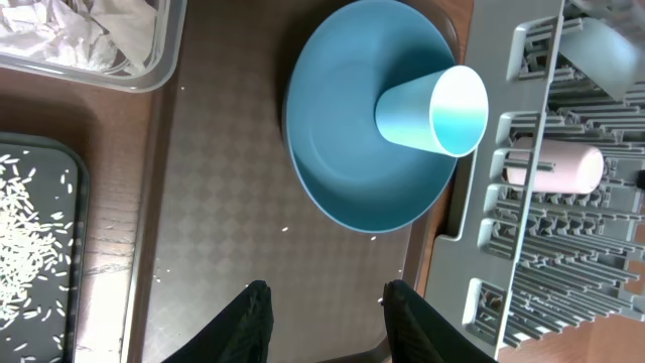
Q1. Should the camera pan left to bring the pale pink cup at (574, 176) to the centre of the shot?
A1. No.

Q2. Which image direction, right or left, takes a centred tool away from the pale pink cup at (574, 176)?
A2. Left.

